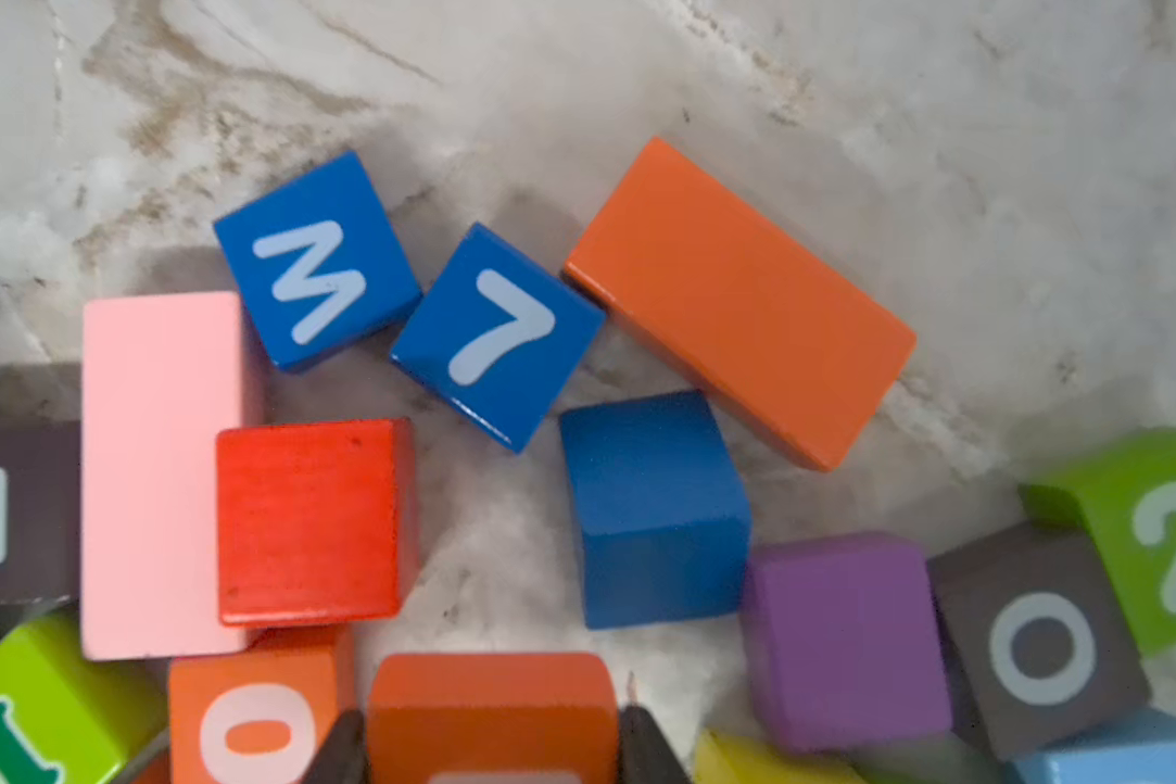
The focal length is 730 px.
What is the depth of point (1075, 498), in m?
0.130
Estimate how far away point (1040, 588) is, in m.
0.128
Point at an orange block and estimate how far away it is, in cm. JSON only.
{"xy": [695, 270], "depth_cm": 13.3}
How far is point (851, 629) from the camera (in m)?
0.127
